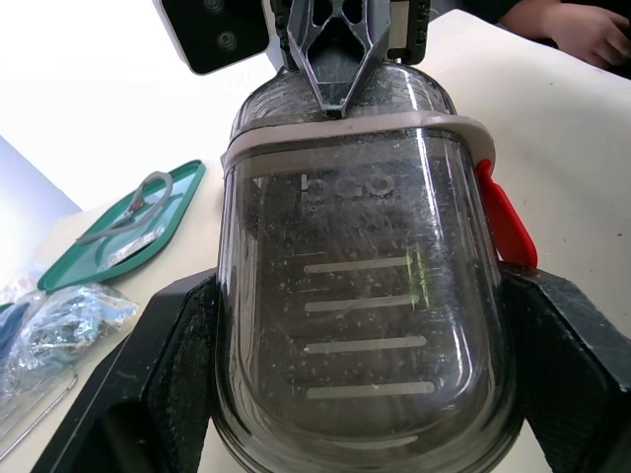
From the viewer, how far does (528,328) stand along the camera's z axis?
0.07 metres

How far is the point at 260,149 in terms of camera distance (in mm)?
90

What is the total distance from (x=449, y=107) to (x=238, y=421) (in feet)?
0.28

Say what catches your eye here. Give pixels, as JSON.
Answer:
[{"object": "pale band", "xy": [354, 130]}]

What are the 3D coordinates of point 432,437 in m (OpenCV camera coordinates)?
(0.019, 0.033, 0.064)

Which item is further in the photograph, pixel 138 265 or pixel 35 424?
pixel 138 265

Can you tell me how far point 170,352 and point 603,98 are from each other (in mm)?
283

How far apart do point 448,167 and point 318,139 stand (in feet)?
0.10

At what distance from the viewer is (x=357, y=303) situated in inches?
2.96

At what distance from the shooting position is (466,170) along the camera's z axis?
0.09 m

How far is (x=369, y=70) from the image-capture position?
92 millimetres

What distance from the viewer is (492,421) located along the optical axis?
0.07 meters

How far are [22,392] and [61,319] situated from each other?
0.224ft

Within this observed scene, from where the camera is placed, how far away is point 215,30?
15.4cm

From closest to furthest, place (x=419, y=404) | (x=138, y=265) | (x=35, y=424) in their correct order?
(x=419, y=404)
(x=35, y=424)
(x=138, y=265)

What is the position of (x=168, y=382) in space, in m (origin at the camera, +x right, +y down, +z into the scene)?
(-0.024, 0.024, 0.062)

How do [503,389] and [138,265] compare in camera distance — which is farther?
[138,265]

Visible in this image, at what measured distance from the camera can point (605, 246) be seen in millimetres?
167
